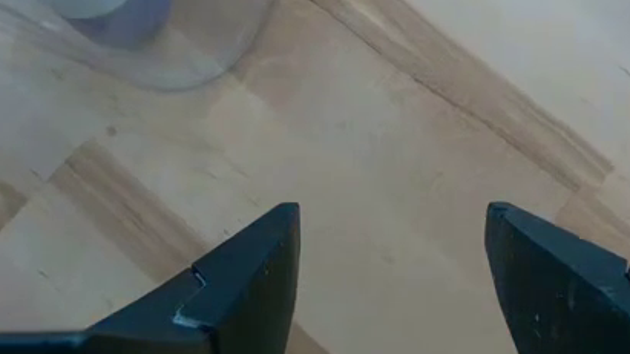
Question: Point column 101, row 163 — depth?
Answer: That's 165 millimeters.

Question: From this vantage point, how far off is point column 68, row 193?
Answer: I'd estimate 164 millimeters.

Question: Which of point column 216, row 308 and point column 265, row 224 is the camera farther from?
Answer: The farther one is point column 265, row 224.

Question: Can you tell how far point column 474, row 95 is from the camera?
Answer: It's about 157 millimeters away.

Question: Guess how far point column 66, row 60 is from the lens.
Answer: Close to 171 millimeters.

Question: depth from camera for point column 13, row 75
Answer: I'd estimate 172 millimeters.

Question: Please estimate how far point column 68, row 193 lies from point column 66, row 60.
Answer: Roughly 45 millimeters.

